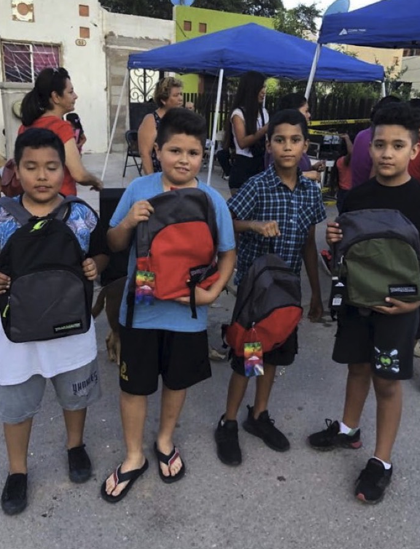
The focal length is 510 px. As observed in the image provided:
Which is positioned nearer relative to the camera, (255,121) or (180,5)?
(255,121)

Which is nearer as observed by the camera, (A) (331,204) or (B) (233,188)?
(B) (233,188)

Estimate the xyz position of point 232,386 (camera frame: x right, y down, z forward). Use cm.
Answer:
(11, 54, 248)

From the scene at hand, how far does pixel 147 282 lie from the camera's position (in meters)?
1.88

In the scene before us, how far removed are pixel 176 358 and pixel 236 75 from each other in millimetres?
7585

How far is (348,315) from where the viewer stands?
7.35ft

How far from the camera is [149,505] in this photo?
215cm

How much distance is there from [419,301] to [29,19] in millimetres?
11684

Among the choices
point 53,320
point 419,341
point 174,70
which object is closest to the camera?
point 53,320

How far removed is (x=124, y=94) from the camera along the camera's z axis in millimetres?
12606

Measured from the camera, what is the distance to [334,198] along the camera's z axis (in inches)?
325

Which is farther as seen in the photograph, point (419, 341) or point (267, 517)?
point (419, 341)

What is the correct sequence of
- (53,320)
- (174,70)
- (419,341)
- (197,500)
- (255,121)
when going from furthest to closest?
(174,70), (255,121), (419,341), (197,500), (53,320)

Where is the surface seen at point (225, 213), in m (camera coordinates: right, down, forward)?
(0.06, -0.25, 2.05)

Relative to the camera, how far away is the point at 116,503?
216 cm

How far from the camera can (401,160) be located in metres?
2.07

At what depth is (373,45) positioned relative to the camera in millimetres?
5342

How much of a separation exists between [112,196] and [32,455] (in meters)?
1.46

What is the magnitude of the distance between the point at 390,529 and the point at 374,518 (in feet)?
0.24

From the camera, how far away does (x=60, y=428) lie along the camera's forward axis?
8.57 feet

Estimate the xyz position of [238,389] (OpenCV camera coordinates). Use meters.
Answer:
(0.14, 0.55, 2.46)

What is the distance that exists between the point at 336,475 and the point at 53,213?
1704 mm

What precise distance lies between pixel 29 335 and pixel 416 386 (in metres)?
2.37
